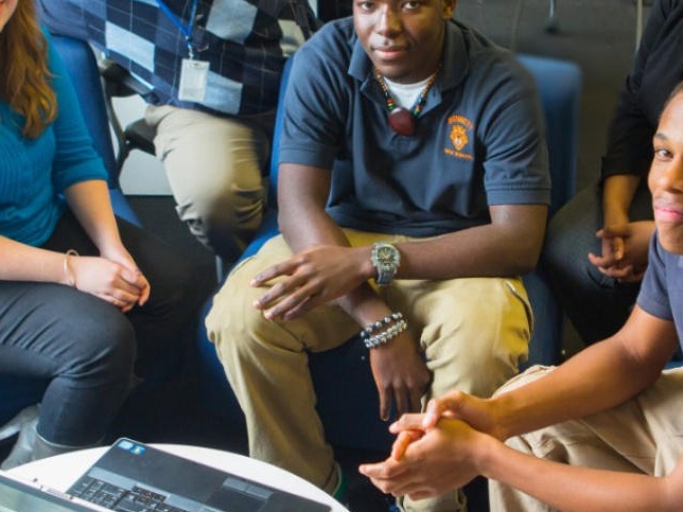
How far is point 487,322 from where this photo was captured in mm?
1573

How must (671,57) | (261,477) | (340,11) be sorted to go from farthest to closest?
(340,11)
(671,57)
(261,477)

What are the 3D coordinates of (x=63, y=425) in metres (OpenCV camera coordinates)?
(-0.43, 0.26, 1.65)

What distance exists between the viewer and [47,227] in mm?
1798

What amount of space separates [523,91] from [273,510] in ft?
2.44

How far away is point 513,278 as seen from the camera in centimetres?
166

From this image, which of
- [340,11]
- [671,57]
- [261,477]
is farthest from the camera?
[340,11]

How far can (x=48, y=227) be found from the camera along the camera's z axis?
70.9 inches

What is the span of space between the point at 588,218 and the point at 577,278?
0.33ft

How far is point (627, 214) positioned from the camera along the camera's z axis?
5.50 ft

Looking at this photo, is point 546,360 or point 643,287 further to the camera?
point 546,360

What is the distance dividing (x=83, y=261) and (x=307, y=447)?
0.47 metres

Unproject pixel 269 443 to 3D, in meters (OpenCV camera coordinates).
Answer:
(-0.11, 0.30, 1.68)

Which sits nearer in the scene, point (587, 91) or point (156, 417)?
point (587, 91)

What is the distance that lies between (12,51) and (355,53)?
1.77 feet

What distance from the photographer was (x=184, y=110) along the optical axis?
2.08 metres

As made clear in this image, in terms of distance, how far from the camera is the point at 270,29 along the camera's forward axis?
1.99 metres

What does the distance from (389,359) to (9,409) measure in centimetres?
63

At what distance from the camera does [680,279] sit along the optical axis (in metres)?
1.23

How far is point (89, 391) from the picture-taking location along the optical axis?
5.37ft

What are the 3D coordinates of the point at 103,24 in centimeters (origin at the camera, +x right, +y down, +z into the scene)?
(-45, -43, 196)

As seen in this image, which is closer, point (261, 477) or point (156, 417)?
point (261, 477)

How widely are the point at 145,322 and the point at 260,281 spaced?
0.29m
